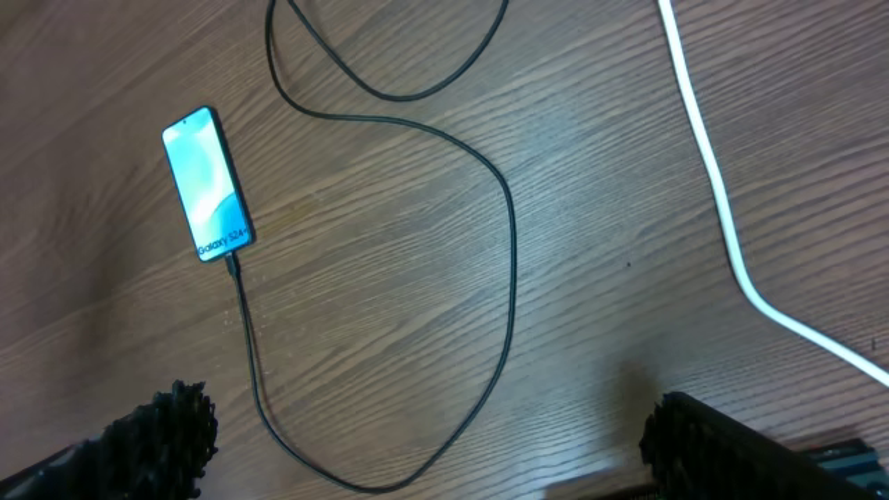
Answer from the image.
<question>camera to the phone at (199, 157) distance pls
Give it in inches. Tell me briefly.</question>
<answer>The camera sees the phone at (199, 157) at a depth of 19.2 inches.</answer>
